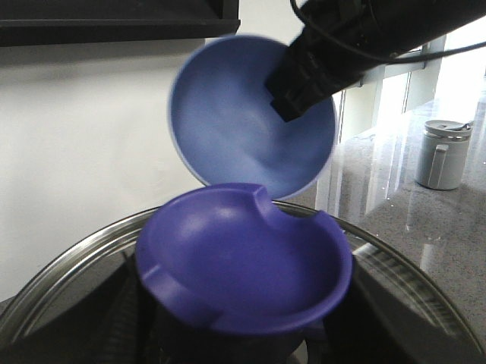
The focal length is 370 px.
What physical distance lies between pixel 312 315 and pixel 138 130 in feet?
1.580

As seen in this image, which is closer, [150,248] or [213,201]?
[150,248]

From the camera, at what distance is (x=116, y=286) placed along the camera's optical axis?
0.095 m

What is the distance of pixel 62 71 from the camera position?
0.434m

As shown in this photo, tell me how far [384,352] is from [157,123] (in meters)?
0.500

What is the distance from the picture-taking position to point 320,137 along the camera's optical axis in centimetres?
34.0

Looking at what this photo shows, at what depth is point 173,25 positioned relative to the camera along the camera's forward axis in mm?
456

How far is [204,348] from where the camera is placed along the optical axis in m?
0.097

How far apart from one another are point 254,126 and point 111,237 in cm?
21.5

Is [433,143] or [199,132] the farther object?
[433,143]

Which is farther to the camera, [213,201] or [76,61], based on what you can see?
[76,61]

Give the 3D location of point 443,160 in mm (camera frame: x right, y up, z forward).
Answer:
(377, 12, 710)

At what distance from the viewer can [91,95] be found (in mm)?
467

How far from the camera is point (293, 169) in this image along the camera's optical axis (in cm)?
34.3

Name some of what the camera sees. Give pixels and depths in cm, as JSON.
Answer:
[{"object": "light blue bowl", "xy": [234, 128], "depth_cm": 35.6}, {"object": "grey lidded canister", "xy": [442, 153], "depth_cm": 70.5}]

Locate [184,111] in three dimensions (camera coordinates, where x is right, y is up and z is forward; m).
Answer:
(-0.051, 0.048, 0.328)

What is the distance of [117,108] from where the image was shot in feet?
1.630

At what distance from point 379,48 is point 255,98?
0.127 metres
